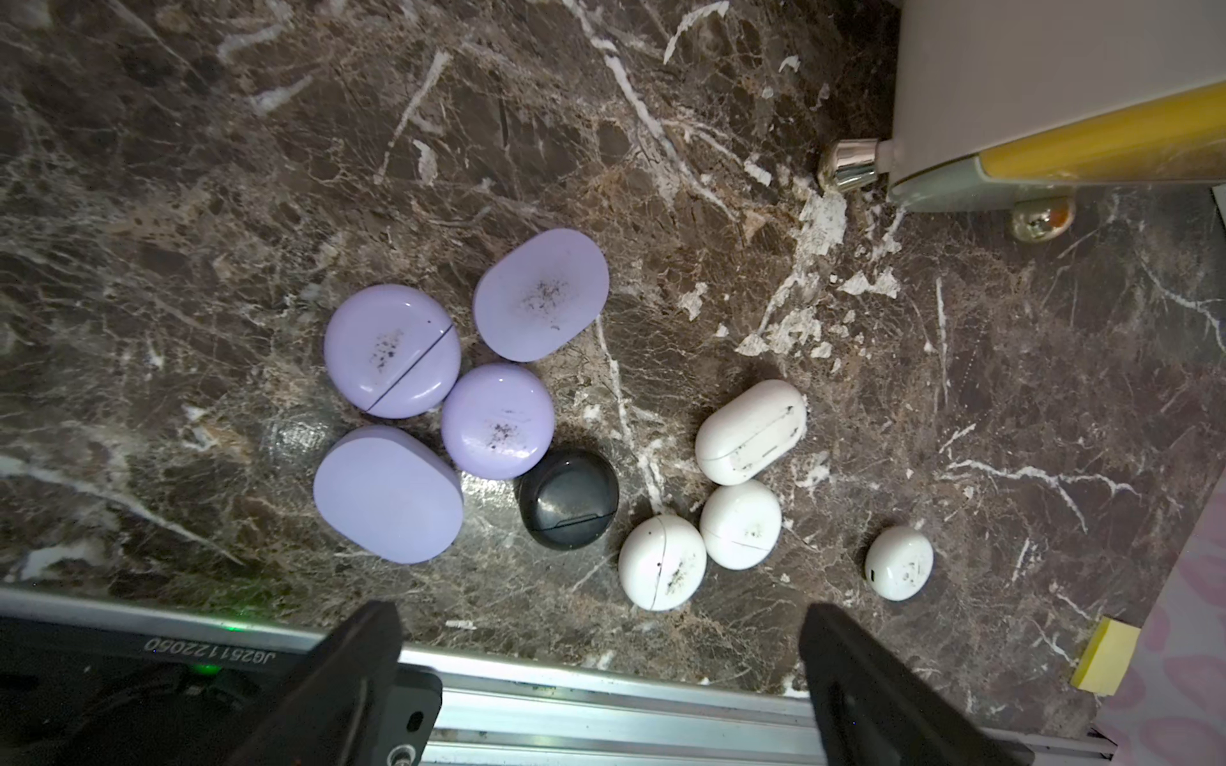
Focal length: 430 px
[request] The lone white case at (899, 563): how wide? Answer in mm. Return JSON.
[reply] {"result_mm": 47}
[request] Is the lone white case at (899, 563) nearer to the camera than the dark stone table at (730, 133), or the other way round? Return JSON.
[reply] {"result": "dark stone table"}
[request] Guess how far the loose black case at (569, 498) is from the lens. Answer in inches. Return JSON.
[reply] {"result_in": 7.9}
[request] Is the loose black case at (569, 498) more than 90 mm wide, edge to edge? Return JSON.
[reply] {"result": false}
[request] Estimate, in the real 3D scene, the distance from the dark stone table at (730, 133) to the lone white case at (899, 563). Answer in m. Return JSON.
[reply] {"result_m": 0.278}
